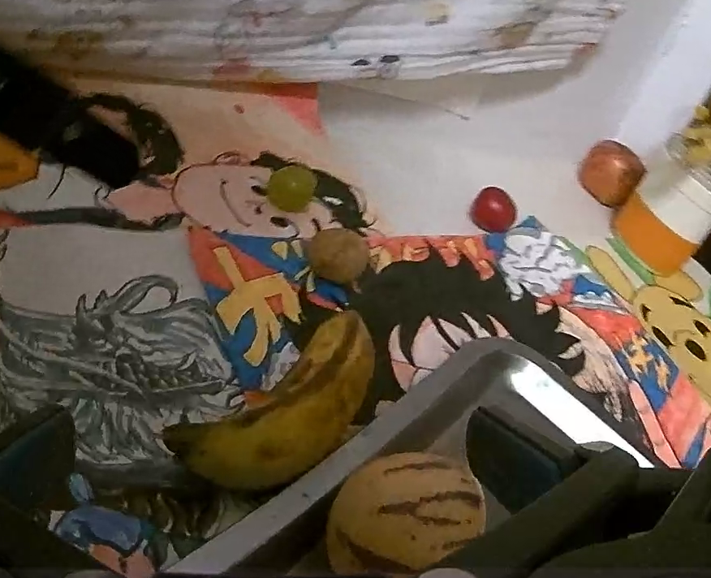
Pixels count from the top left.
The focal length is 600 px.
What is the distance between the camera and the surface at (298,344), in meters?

0.262 m

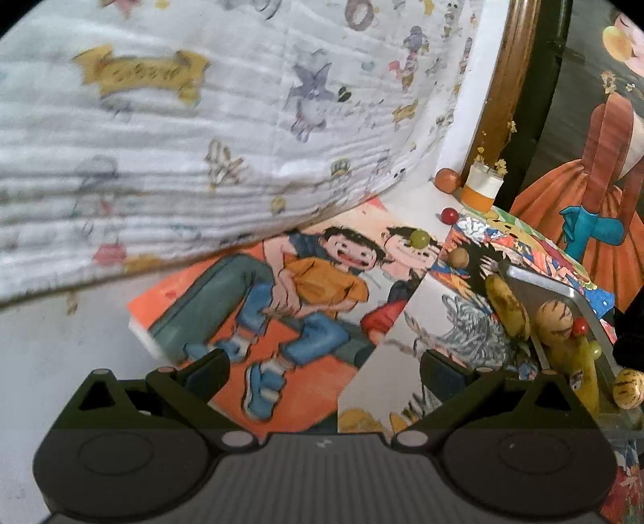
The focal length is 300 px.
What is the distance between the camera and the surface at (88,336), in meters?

0.153 m

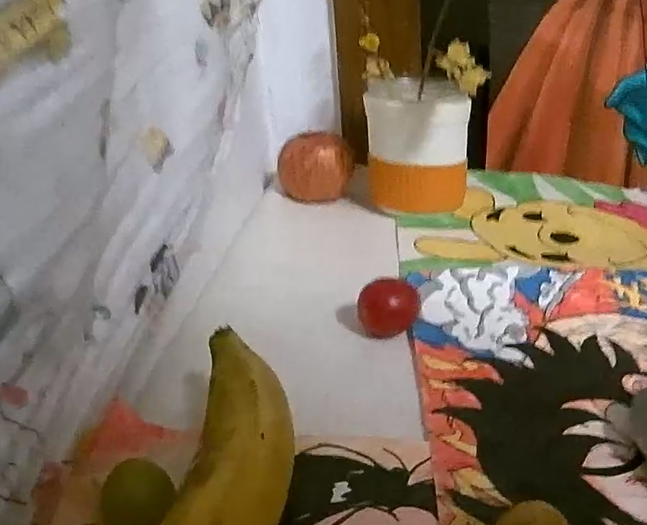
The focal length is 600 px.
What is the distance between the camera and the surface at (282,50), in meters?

0.530 m

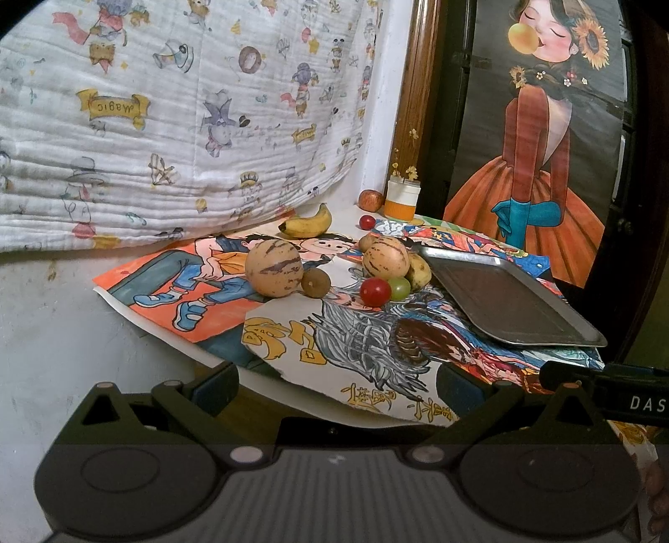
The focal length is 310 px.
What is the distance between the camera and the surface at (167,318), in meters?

0.210 m

